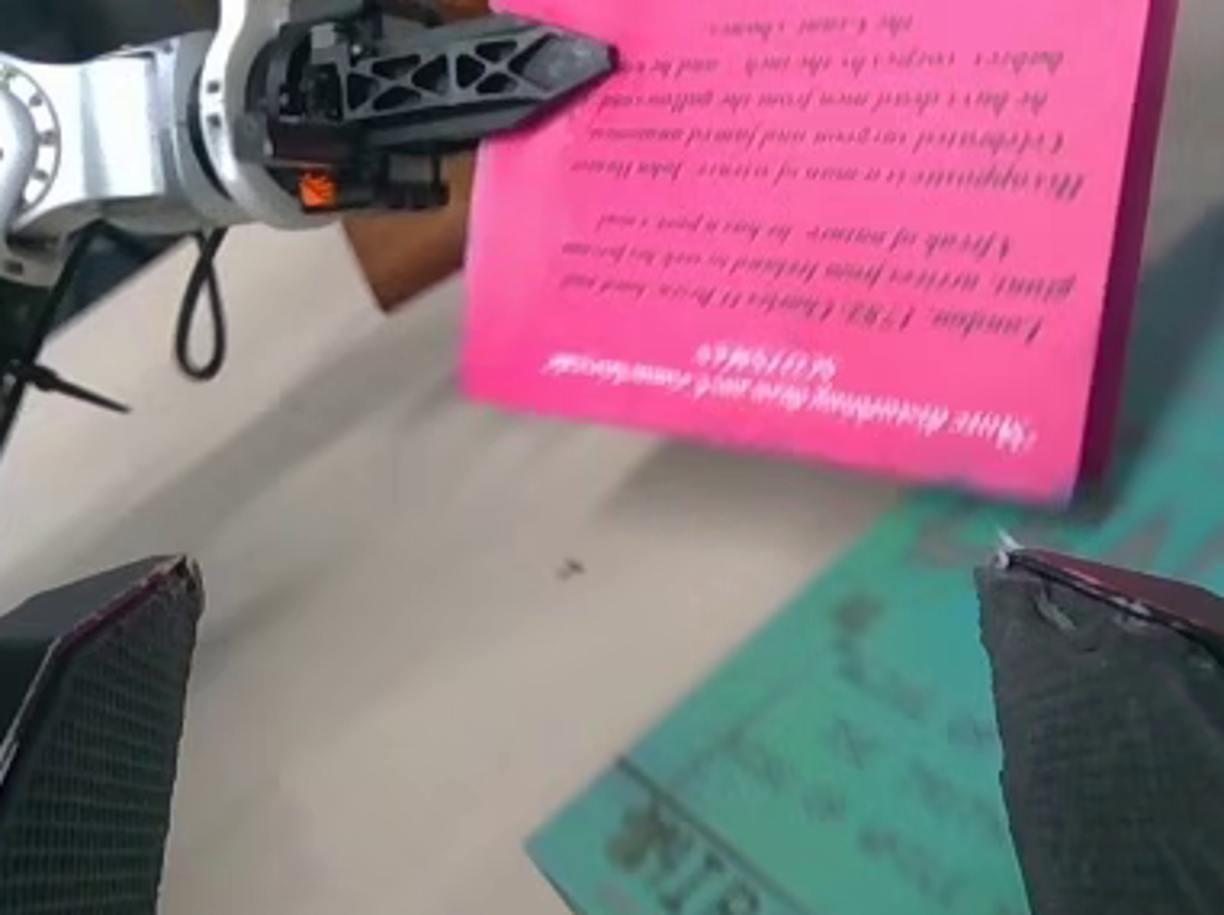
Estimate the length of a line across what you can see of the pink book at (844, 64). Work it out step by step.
True size ≈ 12.6 cm
Edge pixels: (598, 37), (1160, 99)
Size in the image = sqrt((1160 - 598)^2 + (99 - 37)^2) = 565 px
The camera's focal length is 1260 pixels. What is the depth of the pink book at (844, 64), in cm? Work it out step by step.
Depth = focal length * true size / size in the image = 1260 * 12.6 / 565 = 28.1 cm
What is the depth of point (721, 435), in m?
0.297
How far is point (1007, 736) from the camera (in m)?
0.095
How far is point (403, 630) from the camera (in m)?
0.396
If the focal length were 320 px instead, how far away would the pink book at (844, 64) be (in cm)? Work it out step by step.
Depth = focal length * true size / size in the image = 320 * 12.6 / 565 = 7.1 cm
